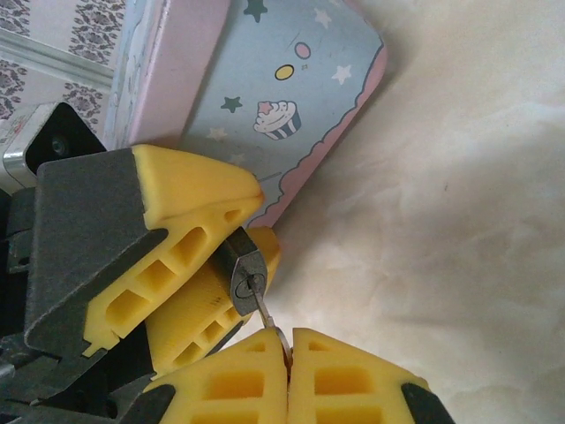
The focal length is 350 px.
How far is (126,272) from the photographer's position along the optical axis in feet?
0.28

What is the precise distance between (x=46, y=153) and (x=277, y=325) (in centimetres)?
13.0

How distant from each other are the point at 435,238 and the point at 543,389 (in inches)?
1.86

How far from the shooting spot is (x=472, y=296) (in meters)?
0.10

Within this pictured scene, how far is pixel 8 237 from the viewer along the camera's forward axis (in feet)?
0.34

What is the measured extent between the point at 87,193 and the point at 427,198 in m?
0.11

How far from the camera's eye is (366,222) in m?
0.14

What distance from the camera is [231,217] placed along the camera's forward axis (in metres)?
0.11

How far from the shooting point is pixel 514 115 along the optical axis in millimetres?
98

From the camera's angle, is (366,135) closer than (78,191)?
No

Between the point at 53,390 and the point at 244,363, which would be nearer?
the point at 244,363

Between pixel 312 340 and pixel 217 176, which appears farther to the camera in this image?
pixel 217 176

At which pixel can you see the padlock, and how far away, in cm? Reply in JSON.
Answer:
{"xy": [243, 269], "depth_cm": 11.5}

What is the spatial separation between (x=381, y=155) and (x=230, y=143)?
0.06 meters

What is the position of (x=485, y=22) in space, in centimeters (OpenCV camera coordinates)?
(6.4, -6.1, 10.9)

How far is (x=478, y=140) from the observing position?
105 mm

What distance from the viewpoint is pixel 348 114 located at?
13.1cm

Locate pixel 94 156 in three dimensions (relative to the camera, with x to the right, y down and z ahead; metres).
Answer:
(-0.059, -0.018, 0.108)
